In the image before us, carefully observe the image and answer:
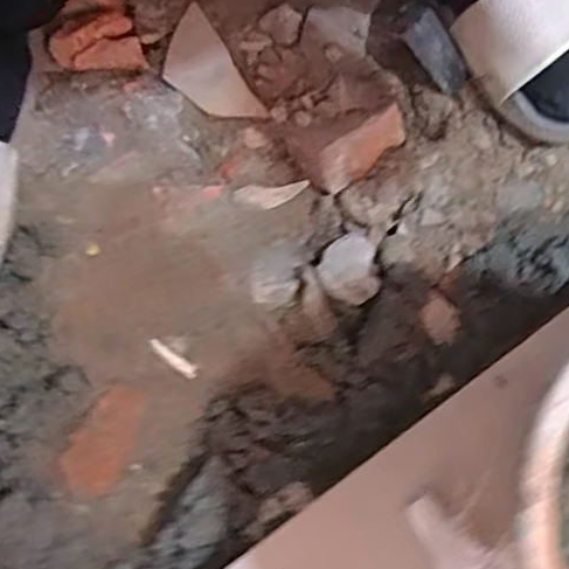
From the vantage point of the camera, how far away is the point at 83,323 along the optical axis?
0.585 m

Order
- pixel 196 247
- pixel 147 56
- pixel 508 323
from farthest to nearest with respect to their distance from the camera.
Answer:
pixel 147 56 > pixel 196 247 > pixel 508 323

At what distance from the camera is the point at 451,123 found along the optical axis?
61.6cm

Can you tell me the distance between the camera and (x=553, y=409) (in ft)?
1.019

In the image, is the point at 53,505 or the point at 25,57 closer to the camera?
the point at 53,505

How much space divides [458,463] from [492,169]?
25.3 centimetres

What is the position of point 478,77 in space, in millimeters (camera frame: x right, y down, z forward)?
(166, -174, 616)

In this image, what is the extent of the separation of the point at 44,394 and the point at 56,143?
0.205m

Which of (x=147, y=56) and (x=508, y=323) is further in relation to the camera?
(x=147, y=56)

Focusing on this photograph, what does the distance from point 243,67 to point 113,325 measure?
0.789ft

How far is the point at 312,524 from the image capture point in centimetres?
50.5

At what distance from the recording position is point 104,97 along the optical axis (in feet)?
2.104

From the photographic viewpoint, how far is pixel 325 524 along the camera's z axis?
0.506m

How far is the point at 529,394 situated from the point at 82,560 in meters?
0.345

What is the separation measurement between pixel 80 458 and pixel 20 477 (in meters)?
0.052

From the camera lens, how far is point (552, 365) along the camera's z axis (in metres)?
0.488

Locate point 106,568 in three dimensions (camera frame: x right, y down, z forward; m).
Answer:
(-0.129, 0.208, 0.531)

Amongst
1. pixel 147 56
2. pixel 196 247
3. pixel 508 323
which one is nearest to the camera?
pixel 508 323

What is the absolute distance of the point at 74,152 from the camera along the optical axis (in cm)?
62.8

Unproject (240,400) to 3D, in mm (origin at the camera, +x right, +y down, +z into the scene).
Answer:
(-33, 90, 560)

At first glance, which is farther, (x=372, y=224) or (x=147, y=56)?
(x=147, y=56)

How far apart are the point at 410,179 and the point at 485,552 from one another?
0.997ft

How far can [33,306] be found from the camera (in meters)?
0.581
